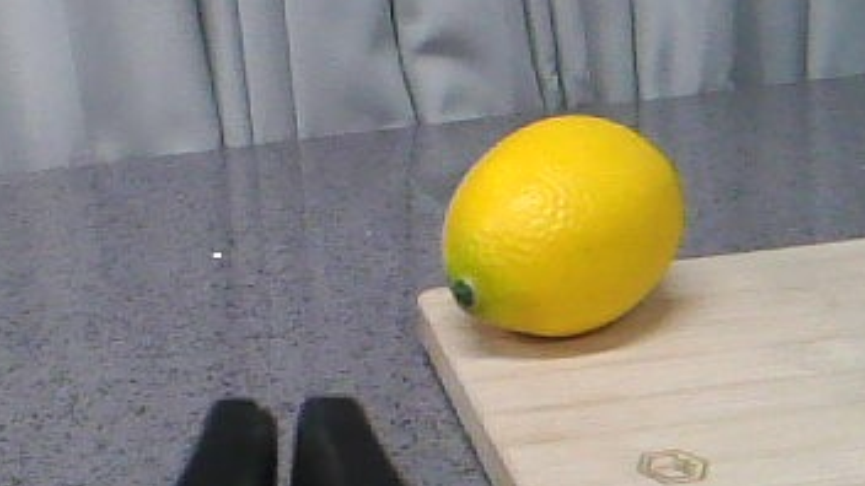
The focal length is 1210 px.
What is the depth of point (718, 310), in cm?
40.0
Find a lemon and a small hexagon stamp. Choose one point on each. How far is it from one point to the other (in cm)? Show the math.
Lemon: at (566, 214), depth ≈ 36.0 cm
Small hexagon stamp: at (669, 465), depth ≈ 30.8 cm
Gap in the image plane ≈ 6.2 cm
Depth gap = 36.0 - 30.8 = 5.2 cm
Total distance = sqrt(gap in the image plane^2 + depth gap^2) = sqrt(6.2^2 + 5.2^2) = 8.1 cm
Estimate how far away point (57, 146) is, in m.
0.751
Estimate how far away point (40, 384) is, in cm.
44.4
